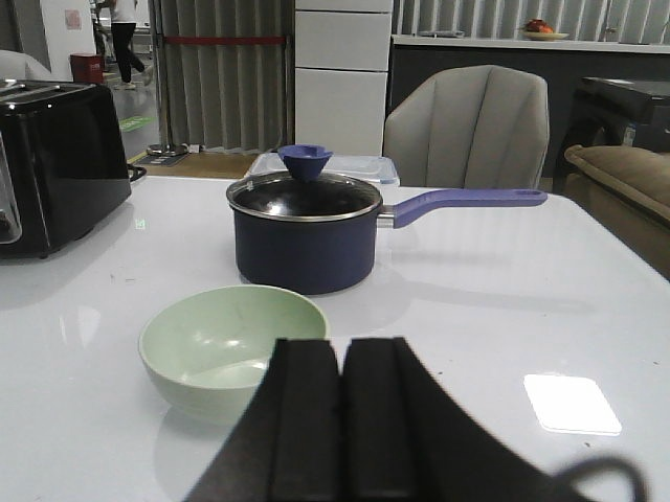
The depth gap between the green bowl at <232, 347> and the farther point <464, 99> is 47.3 inches.
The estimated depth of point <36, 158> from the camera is 22.3 inches.
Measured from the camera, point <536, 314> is 20.9 inches away.
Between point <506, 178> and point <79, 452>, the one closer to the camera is point <79, 452>.
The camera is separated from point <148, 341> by 15.0 inches.
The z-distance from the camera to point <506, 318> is 20.5 inches.
